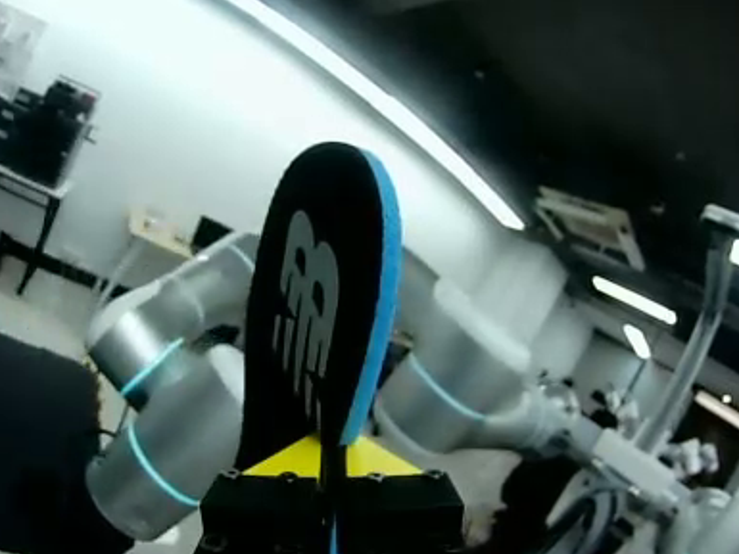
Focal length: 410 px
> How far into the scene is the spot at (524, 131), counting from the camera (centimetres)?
392.5
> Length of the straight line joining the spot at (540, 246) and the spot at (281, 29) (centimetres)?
397.2
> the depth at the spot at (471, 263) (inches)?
188.8
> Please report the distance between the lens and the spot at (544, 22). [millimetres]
2279
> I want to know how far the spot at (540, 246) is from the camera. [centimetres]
491.2
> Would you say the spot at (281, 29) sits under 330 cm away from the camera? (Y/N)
Y
